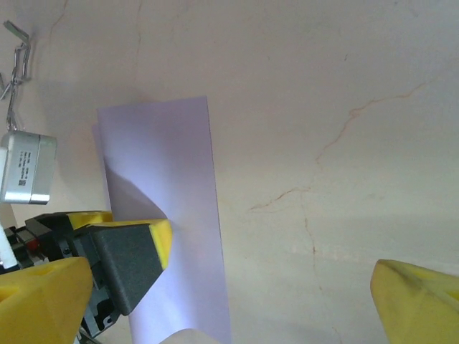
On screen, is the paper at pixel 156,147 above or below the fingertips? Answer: above
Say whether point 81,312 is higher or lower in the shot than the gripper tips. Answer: lower
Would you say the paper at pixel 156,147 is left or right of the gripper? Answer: left
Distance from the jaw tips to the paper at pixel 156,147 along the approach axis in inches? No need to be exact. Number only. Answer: 5
